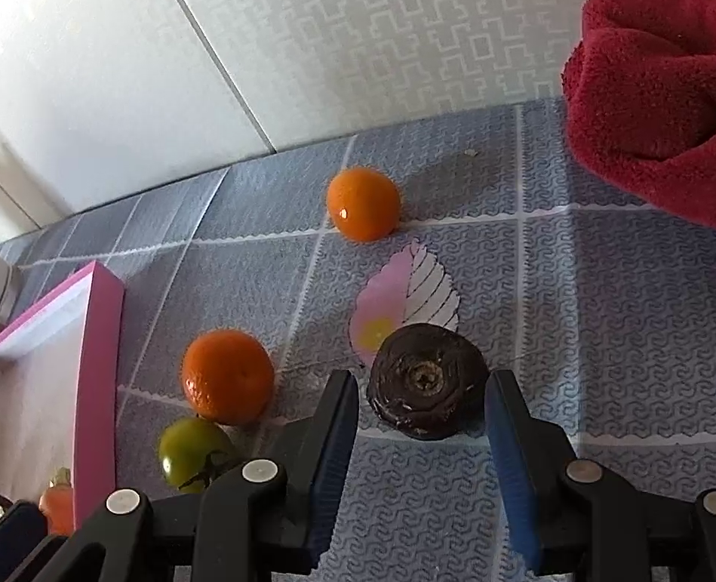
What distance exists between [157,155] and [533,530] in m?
0.375

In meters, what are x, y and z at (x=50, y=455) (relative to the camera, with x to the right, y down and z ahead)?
(-0.203, 0.109, 0.241)

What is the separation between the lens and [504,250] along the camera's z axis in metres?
0.194

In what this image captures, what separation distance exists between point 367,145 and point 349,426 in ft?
0.676

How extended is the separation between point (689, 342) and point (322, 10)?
0.245 m

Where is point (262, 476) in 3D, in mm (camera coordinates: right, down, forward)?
(-19, 35, 82)

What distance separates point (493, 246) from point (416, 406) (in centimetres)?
8.6

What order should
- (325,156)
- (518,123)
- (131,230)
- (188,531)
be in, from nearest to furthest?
(188,531)
(518,123)
(325,156)
(131,230)

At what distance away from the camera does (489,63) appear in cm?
23.5

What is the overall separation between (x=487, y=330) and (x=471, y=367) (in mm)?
32

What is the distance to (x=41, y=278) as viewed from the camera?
38.5cm

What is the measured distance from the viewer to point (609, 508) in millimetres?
65

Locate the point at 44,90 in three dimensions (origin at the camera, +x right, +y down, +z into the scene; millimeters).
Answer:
(-275, -161, 303)

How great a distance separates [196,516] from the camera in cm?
7.6

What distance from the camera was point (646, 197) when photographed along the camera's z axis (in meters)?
0.143

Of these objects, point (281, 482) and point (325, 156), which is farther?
point (325, 156)

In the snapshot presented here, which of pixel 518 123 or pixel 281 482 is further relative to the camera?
pixel 518 123

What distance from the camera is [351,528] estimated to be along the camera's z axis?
0.153 m

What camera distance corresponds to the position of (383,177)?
0.701ft

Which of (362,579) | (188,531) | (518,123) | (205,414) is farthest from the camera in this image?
(518,123)

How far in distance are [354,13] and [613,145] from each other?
0.163m

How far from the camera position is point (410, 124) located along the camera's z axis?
26.8 centimetres
